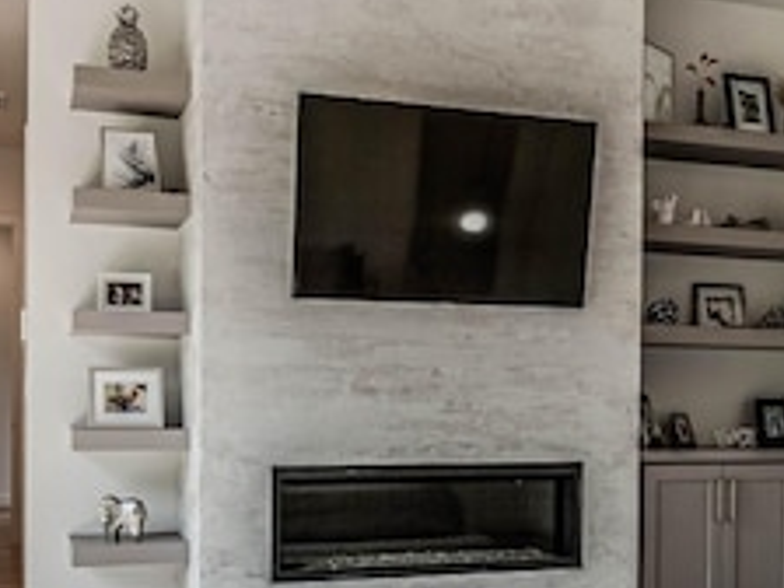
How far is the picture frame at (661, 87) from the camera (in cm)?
444.9
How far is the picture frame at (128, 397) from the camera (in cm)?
383.6
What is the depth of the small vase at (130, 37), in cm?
377.3
